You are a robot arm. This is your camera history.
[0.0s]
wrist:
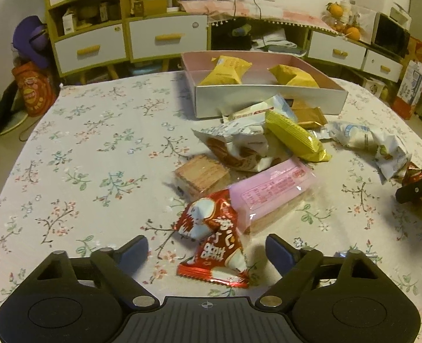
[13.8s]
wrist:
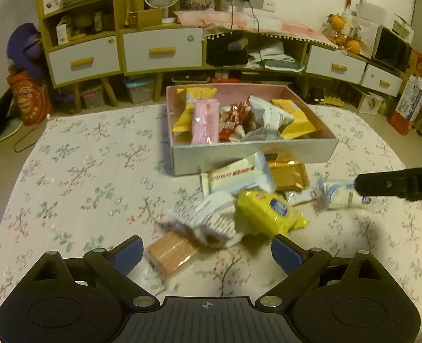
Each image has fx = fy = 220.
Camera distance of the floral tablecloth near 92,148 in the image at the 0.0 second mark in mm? 247
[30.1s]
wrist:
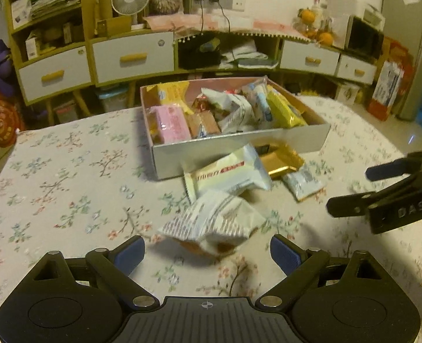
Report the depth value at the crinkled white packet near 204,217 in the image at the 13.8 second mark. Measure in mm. 191
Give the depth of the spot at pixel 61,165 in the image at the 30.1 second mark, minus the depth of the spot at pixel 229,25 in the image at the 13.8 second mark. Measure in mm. -578
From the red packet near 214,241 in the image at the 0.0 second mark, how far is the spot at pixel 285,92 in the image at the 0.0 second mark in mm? 231
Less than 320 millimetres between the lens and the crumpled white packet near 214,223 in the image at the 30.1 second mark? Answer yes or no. Yes
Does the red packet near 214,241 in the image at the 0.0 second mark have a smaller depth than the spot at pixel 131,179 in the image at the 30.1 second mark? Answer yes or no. Yes
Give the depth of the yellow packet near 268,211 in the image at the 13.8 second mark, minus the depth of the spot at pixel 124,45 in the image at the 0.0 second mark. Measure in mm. -666
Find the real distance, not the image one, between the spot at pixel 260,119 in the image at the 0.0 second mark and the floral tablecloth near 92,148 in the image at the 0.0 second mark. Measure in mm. 205
